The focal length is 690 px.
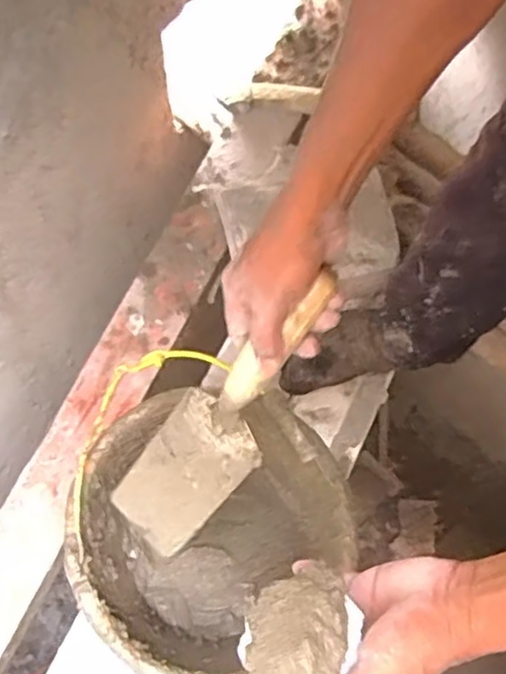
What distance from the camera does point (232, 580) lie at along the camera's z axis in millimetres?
760

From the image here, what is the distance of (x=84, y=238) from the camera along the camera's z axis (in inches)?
41.83

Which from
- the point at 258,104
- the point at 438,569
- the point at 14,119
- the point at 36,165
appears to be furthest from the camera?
the point at 258,104

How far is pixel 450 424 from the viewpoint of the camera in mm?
2474

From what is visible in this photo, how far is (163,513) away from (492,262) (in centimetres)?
36.2

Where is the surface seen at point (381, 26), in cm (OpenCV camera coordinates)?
(7.5, -18.0, 42.5)

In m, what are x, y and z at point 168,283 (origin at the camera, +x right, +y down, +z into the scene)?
(-0.114, -0.070, 0.936)

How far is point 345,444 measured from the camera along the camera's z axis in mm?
865

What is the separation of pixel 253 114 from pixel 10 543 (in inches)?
26.14

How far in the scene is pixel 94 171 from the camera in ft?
3.186

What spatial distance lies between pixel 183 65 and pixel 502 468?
1873mm

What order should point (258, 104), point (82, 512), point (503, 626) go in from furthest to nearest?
point (258, 104) → point (82, 512) → point (503, 626)

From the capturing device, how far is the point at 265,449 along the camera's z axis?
0.705m

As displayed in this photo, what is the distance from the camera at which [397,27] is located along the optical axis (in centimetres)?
42.5

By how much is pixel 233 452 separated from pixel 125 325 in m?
0.382

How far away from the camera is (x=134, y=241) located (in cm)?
121.0

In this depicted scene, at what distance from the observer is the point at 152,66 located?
3.074 feet

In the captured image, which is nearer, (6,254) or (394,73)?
(394,73)

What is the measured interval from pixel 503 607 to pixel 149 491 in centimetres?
32.2

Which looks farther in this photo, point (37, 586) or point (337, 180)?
point (37, 586)

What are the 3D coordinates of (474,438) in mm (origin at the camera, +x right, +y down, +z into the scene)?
(788, 366, 2441)

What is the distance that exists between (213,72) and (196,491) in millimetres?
712

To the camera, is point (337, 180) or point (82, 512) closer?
point (337, 180)
